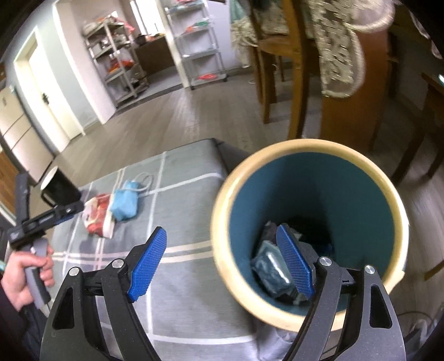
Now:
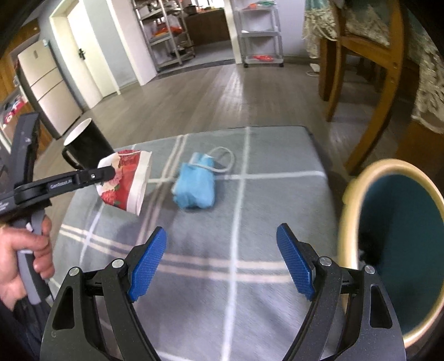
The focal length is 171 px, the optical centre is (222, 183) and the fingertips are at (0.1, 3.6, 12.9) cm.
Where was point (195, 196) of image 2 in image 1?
[123, 211]
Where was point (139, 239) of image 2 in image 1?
[97, 249]
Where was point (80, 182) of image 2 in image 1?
[60, 215]
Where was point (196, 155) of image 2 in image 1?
[126, 181]
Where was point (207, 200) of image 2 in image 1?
[132, 212]
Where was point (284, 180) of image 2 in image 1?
[183, 187]
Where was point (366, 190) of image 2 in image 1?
[245, 178]
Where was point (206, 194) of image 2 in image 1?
[130, 208]
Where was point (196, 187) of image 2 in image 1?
[123, 204]
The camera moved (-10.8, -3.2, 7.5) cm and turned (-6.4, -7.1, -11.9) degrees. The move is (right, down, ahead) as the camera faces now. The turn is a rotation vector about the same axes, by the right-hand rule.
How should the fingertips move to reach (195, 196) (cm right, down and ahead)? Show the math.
Same point in image 1: (123, 211)
Lens distortion: too large to triangulate
Depth by eye ≈ 20.2 cm
Right of the camera = (x - centre x) × depth / focal length = (195 - 222) × 20.2 / 171 = -3.2 cm
Down from the camera = (y - centre y) × depth / focal length = (196 - 183) × 20.2 / 171 = 1.5 cm
From the fingertips = (right, down, depth) - fingertips = (-3.2, 1.5, 20.2) - (0.1, 3.6, 12.9) = (-3.3, -2.1, 7.3) cm
Between the fingers? no
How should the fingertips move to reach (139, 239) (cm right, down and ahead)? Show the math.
Same point in image 1: (97, 249)
Lens distortion: too large to triangulate
Depth by eye ≈ 20.6 cm
Right of the camera ≈ -11.5 cm
Down from the camera ≈ 7.7 cm
From the fingertips = (right, down, depth) - fingertips = (-11.5, 7.7, 20.6) - (0.1, 3.6, 12.9) = (-11.6, 4.1, 7.7) cm
Between the fingers? no
